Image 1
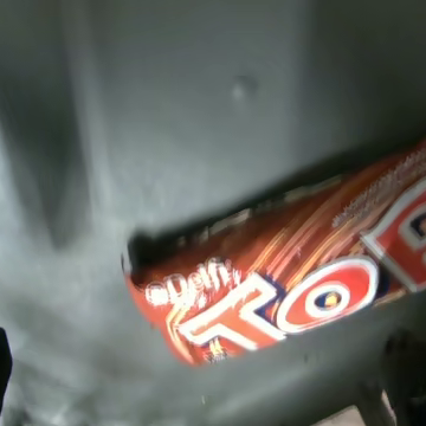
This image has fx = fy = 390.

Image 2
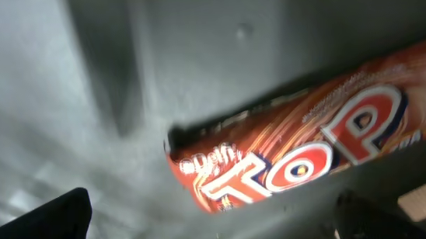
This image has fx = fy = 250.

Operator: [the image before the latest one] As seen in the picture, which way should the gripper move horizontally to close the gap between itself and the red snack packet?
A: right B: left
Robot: A: right
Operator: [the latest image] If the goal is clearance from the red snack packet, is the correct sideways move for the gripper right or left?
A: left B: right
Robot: A: left
